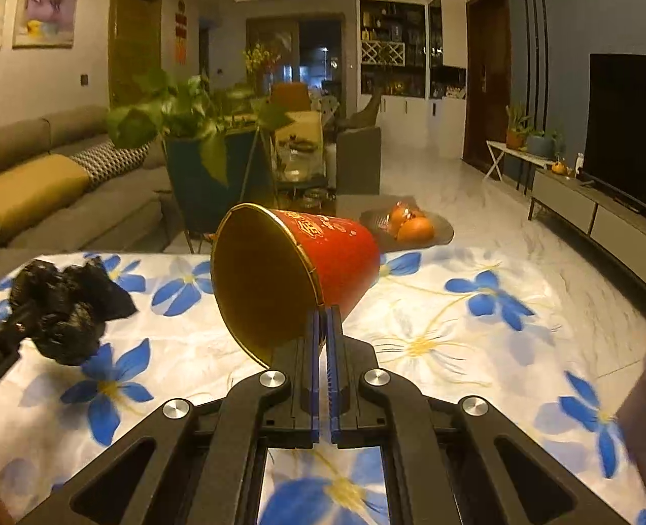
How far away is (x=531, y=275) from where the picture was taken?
1.066ft

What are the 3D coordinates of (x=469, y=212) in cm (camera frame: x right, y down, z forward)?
(104.1, -34.6, 204.9)

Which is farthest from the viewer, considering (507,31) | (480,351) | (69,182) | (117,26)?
(507,31)

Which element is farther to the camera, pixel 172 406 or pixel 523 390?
pixel 523 390

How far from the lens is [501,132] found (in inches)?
109.68

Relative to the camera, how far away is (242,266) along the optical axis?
156mm

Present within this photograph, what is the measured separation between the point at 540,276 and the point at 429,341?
213 millimetres

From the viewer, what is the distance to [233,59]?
3.941 m

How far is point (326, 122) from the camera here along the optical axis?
3.019 meters

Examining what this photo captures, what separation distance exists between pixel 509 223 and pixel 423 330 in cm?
202.8

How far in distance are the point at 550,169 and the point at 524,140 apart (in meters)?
0.372

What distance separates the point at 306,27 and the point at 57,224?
14.472 feet

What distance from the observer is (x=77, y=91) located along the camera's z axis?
1504 mm

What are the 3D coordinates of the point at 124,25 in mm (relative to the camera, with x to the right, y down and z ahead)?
(-1805, -2091, 1782)

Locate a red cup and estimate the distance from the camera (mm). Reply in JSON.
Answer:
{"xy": [293, 275], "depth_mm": 163}

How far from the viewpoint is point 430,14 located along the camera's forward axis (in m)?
3.315

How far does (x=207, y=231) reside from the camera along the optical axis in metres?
0.462

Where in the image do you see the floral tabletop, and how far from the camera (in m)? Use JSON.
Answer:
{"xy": [450, 315], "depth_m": 0.252}

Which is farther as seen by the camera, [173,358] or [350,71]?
[350,71]
